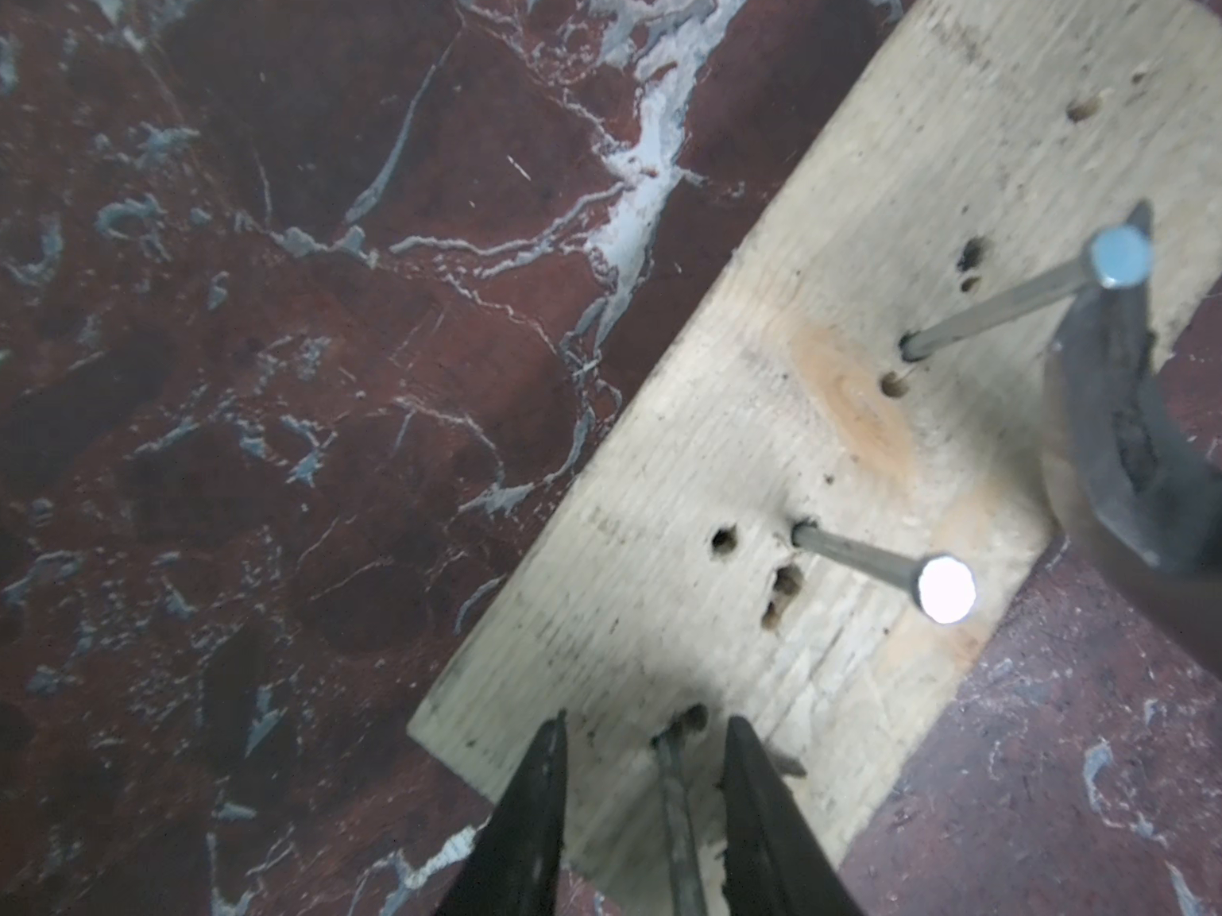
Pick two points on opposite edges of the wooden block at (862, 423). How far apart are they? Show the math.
True size ≈ 7.9 cm
Opposite edges: (698, 309), (1042, 548)
Size in pixels = √((1042 − 698)² + (548 − 309)²) = 419 px
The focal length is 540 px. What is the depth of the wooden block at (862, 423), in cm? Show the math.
Depth = focal length × true size ÷ size in pixels = 540 × 7.9 ÷ 419 = 10.2 cm
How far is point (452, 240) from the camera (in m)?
0.142
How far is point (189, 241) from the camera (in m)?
0.141
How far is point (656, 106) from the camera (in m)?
0.146
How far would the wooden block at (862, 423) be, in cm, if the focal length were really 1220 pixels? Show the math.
Depth = focal length × true size ÷ size in pixels = 1220 × 7.9 ÷ 419 = 23.0 cm
